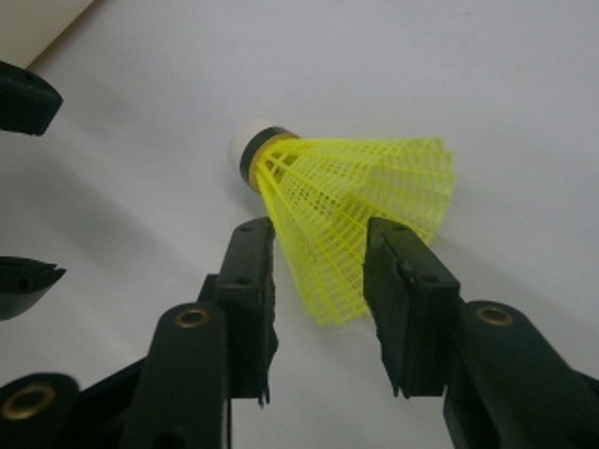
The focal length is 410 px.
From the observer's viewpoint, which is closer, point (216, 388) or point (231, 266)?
point (216, 388)

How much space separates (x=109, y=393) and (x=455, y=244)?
0.13 metres

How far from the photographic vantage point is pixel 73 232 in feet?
0.59

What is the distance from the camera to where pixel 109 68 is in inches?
8.21

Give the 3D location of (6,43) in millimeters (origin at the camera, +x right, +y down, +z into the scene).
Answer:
(-143, -88, 193)

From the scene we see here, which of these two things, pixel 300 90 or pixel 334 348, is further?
pixel 300 90

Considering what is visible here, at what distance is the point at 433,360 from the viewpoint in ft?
0.25

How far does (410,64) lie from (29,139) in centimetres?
19.0

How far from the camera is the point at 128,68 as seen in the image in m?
0.21

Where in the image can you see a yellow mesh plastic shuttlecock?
(352,212)

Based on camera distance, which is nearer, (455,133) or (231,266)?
(231,266)

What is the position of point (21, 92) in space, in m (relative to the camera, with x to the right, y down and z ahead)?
(-0.096, -0.045, 0.136)

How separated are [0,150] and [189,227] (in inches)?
4.63

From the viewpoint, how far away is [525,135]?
16.1cm

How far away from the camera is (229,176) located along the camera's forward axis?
0.578ft

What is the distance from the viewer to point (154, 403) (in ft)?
0.17

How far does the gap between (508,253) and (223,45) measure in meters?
0.16

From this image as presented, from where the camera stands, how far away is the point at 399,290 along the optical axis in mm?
79
